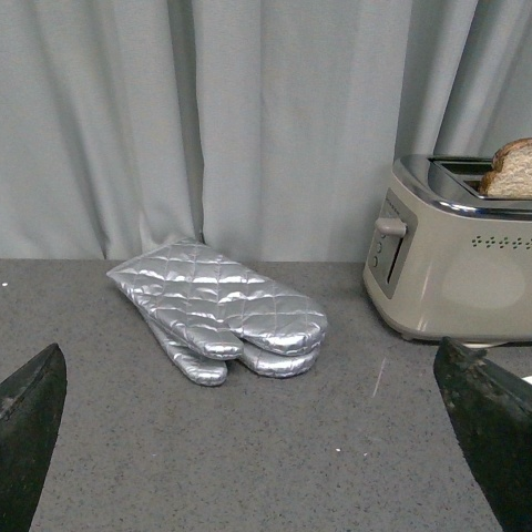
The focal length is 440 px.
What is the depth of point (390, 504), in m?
0.36
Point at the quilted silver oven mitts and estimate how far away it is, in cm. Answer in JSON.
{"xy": [221, 309], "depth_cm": 53.2}
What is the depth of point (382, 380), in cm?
48.4
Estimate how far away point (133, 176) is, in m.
0.61
